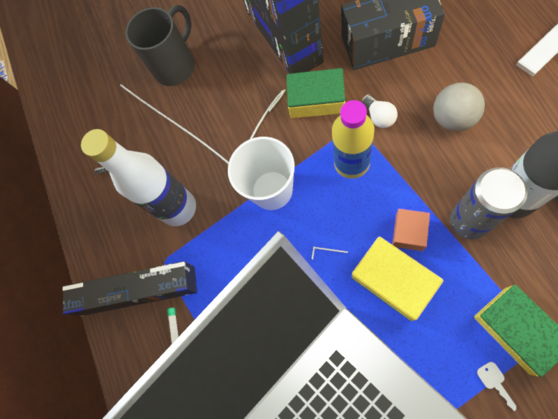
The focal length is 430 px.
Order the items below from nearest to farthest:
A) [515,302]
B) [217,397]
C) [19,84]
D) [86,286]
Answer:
[217,397] < [515,302] < [86,286] < [19,84]

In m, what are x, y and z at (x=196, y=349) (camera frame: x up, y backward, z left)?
(-0.131, -0.404, 0.077)

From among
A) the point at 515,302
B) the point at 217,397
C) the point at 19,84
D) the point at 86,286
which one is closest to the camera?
the point at 217,397

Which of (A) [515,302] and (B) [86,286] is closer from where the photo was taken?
(A) [515,302]

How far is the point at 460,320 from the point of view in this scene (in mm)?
560

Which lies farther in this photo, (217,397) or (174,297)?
(174,297)

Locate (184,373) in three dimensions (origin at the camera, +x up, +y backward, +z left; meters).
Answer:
(-0.156, -0.412, 0.090)

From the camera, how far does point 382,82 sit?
0.676 m

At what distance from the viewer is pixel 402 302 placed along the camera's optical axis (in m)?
0.540

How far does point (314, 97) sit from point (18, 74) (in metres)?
0.556

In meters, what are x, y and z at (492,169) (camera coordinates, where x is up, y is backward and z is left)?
(0.044, -0.478, -0.236)

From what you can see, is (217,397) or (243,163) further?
(243,163)

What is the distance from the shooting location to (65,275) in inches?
40.18

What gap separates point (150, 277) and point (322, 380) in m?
0.266

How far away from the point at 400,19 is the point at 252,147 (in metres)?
0.283

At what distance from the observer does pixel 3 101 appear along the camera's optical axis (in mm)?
1119

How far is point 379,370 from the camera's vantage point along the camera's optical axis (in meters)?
0.546

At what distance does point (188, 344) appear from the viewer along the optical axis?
394mm

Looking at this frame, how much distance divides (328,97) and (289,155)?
13.4 cm

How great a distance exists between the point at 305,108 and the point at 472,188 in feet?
0.897

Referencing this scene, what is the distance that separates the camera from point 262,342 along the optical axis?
47.7 cm

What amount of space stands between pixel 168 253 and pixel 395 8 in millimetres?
489

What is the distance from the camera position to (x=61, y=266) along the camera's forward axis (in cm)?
102.1
